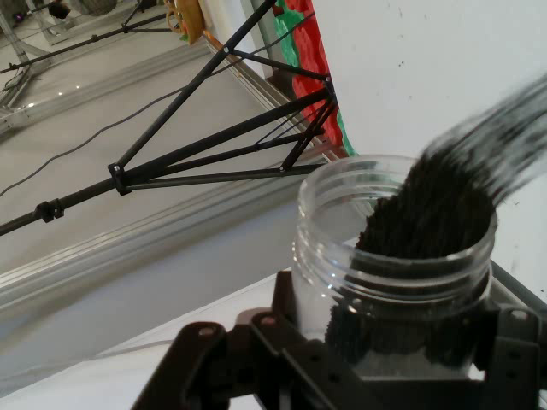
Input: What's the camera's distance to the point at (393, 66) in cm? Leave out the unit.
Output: 59.5
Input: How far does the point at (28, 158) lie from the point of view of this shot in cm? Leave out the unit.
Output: 233.3
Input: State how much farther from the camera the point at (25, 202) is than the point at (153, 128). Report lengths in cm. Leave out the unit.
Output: 96.3
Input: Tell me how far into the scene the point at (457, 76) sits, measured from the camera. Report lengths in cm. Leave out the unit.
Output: 47.2
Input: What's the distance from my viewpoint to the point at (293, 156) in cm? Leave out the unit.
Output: 91.0
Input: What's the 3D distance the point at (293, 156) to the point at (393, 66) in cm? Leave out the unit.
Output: 33.9
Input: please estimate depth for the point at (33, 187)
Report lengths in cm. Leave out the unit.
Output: 200.1
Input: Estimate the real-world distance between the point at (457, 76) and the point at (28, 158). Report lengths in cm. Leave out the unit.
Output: 224.9
